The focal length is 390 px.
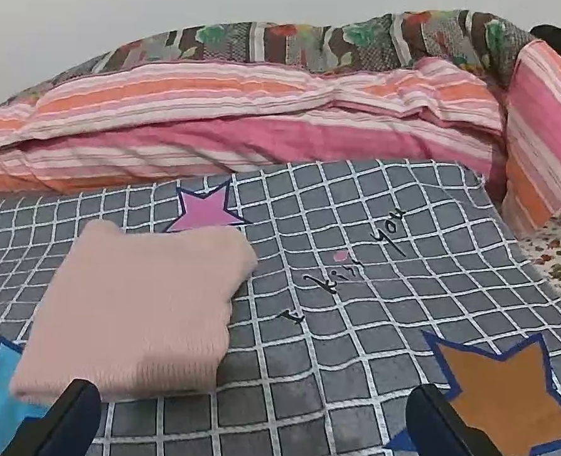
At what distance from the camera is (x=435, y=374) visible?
10.90 inches

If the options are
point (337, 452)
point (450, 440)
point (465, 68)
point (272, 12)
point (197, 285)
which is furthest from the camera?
point (272, 12)

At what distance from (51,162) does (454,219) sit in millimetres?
635

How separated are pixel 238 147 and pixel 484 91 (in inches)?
16.76

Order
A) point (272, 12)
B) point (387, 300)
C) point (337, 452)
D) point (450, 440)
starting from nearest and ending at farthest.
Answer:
1. point (450, 440)
2. point (337, 452)
3. point (387, 300)
4. point (272, 12)

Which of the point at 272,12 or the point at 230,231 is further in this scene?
the point at 272,12

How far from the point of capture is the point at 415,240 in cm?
47.6

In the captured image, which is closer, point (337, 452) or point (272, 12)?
point (337, 452)

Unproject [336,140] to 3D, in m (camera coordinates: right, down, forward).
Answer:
(0.084, -0.134, 0.574)

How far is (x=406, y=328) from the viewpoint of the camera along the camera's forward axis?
0.328 meters

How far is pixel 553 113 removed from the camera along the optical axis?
44.0cm

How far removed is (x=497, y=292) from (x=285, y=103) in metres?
0.397

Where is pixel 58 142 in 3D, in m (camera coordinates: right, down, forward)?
(-0.377, -0.160, 0.578)

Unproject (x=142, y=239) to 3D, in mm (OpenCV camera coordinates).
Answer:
(-161, 11, 435)

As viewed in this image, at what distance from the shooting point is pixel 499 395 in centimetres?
25.4

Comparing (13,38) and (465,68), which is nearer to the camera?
(465,68)

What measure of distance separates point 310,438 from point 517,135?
519 mm

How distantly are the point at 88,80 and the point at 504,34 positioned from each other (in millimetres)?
721

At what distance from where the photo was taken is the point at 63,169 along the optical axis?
0.580 m

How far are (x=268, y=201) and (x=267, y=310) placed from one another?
0.218m

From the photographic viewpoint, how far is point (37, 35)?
2.378 ft

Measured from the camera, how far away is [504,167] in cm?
58.2

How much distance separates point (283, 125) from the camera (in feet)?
1.882
